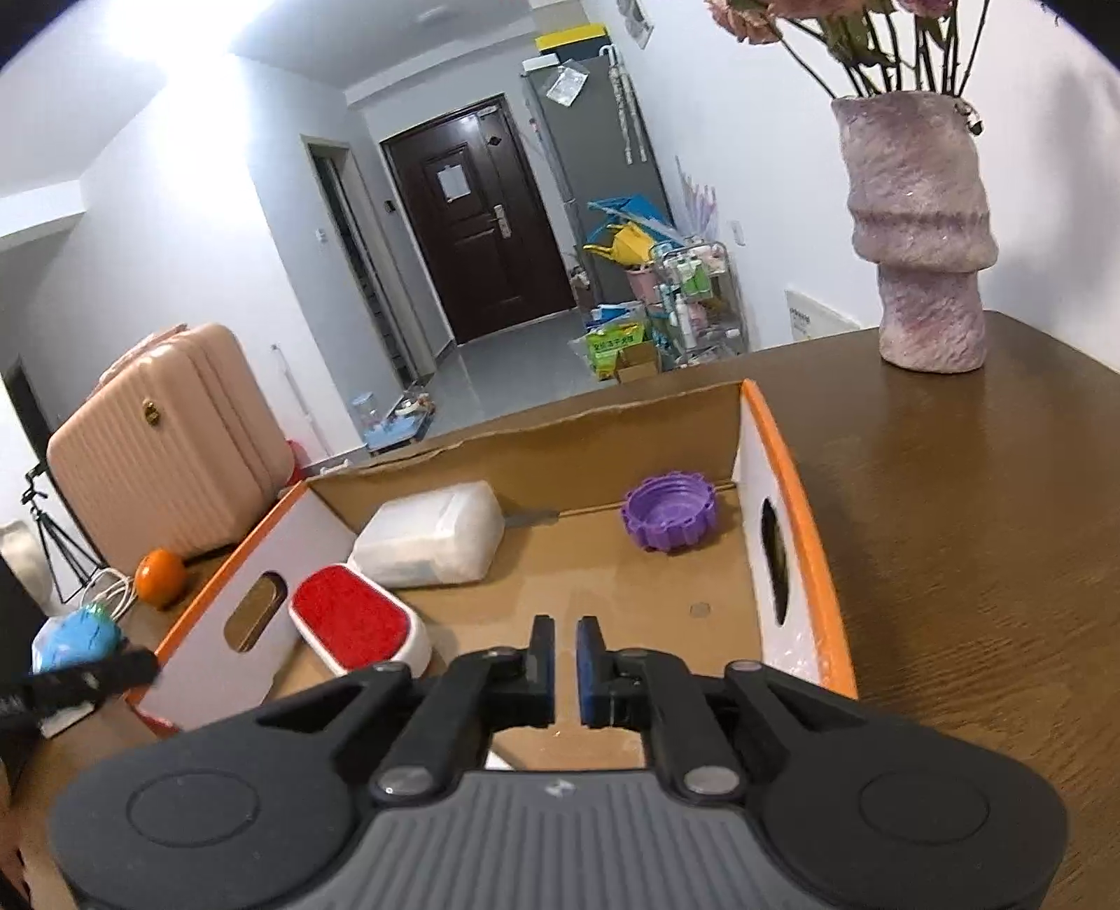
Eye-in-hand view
> Which side of the purple lid, right or left as the camera sees it, would you poke so that it slides closer to the orange at <161, 576>?
a: right b: left
a
> Moving the purple lid and the orange at <161, 576> only sideways so that one eclipses the other as seen from the camera, which does the eclipsing, the purple lid or the orange at <161, 576>?
a: the purple lid b: the orange
a
> With +z pointing forward from the camera, does the purple lid have the greater z coordinate compared with the orange at <161, 576>?
a: yes b: no
b
> If the photo is flipped horizontally, on which side of the orange at <161, 576> would the purple lid appear: left or right?
a: right b: left
b
